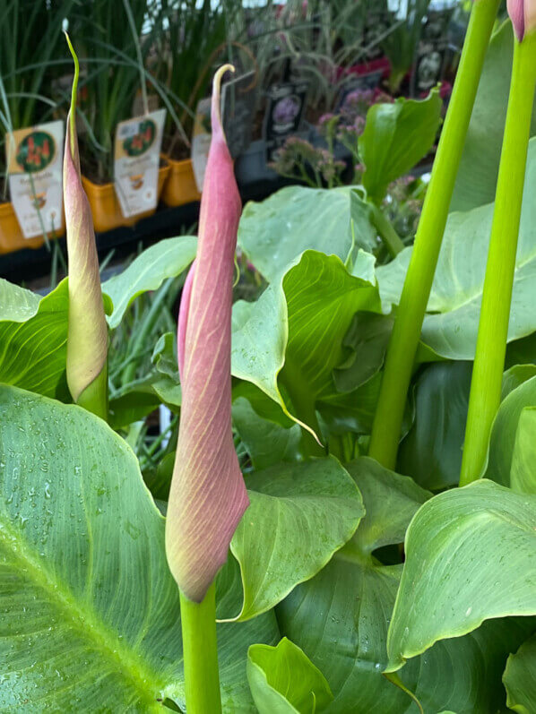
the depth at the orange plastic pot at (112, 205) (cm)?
133.2cm.
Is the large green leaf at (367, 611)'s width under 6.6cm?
No.
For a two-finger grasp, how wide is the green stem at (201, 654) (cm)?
1.3cm.
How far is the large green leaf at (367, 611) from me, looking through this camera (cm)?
51.2cm.
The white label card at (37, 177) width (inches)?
2.2in.
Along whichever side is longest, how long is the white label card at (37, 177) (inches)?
4.5in.
